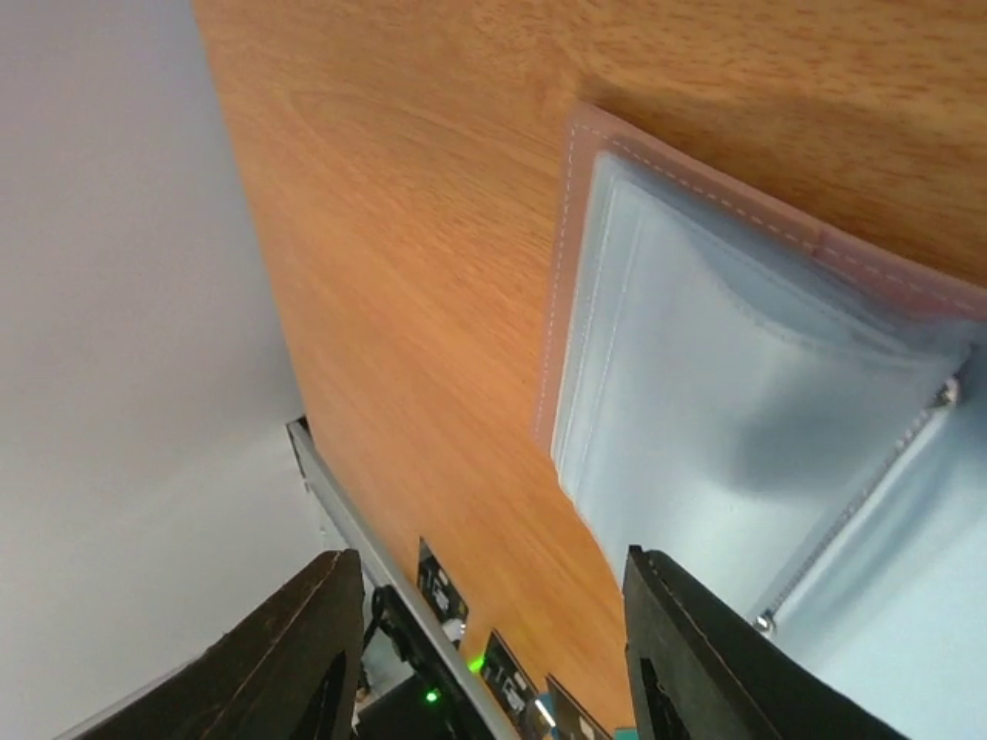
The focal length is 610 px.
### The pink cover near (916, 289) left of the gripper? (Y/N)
N

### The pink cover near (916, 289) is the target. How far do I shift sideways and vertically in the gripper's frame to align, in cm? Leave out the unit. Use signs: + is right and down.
5.9, -4.5

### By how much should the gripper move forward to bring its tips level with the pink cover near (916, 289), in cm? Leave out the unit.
1.0

